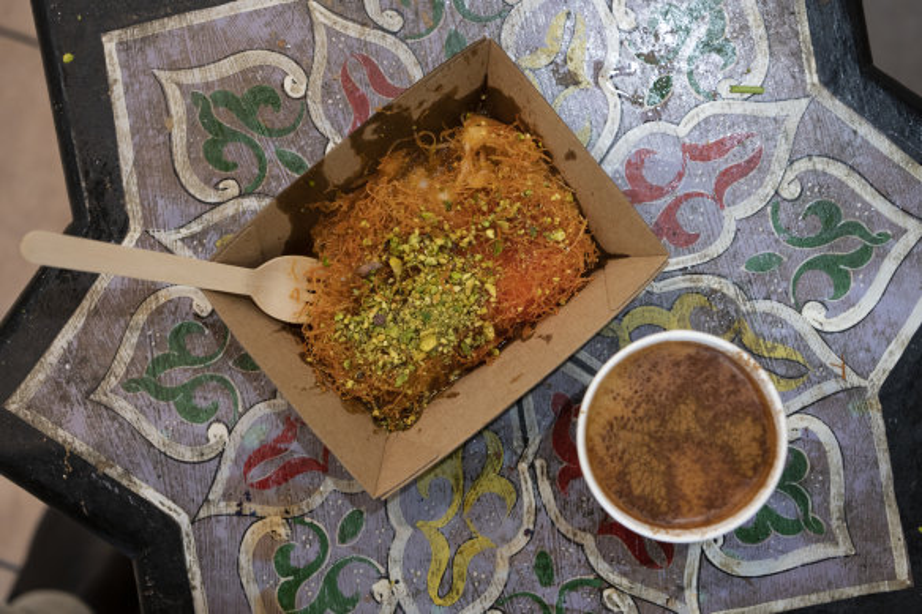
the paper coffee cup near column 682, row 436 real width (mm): 92
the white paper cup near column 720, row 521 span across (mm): 89
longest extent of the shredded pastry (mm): 145
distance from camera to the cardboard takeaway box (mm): 374
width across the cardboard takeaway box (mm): 139
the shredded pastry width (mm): 97
